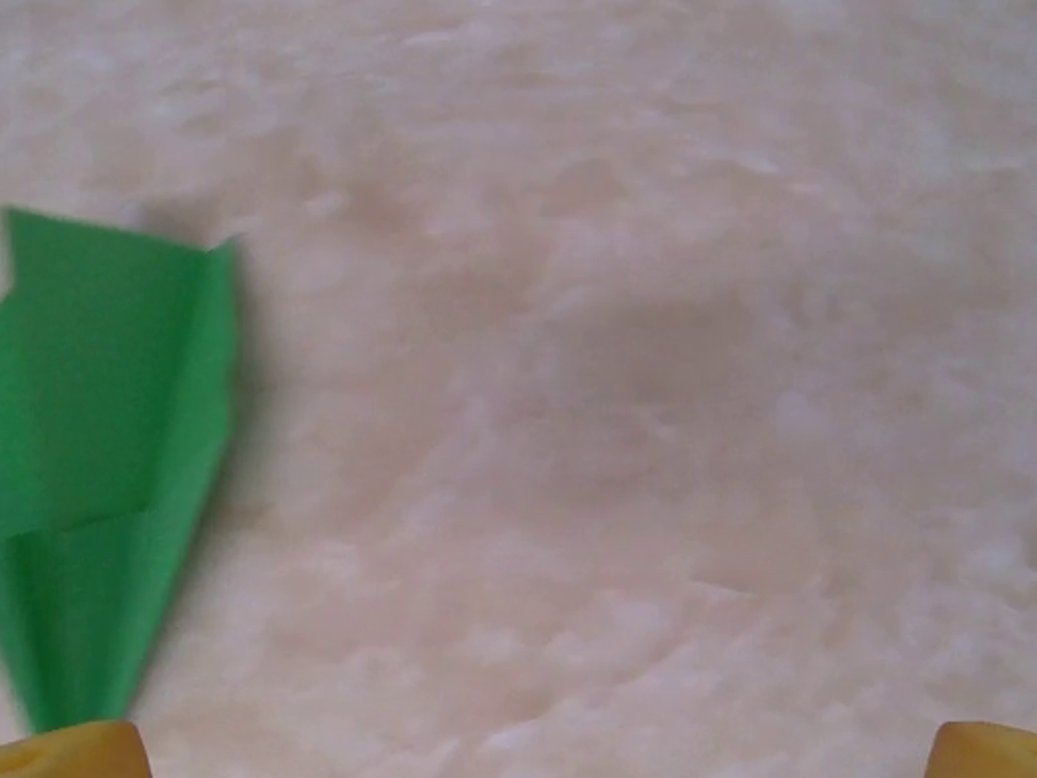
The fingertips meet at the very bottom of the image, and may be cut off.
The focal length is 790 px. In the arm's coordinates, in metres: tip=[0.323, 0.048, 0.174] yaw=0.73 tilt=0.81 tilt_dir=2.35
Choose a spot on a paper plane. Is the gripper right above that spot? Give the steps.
Paper plane: at (83, 489)
Where the gripper would land: (567, 761)
Gap right in the image ≈ -0.158 m
Gap up in the image ≈ 0.085 m
Image right, in the arm's axes = (cos(yaw), sin(yaw)) = (cos(0.73), sin(0.73)) = (0.745, 0.667)
Image up, in the arm's axes = (-sin(yaw), cos(yaw)) = (-0.667, 0.745)
Move = gap right · image right + gap up · image up = -0.158 · (0.745, 0.667) + 0.085 · (-0.667, 0.745) = (-0.174, -0.042) m
Target = tip + move = (0.323, 0.048) + (-0.174, -0.042) = (0.149, 0.006) m
Length of the move = √((-0.174)² + (-0.042)²) = 0.179 m
Lined up (within 0.02 m)? 0.179 ≥ 0.02, so no
